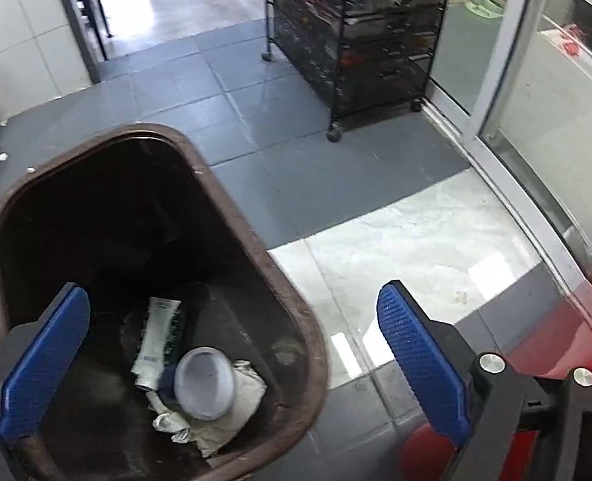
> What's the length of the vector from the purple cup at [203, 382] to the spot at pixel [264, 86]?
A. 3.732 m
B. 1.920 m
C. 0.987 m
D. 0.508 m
C
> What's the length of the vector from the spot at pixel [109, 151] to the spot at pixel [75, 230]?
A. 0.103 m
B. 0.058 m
A
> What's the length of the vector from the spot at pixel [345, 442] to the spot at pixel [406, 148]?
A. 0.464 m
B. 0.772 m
B
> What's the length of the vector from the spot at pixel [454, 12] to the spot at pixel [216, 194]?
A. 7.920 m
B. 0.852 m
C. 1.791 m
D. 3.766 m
C
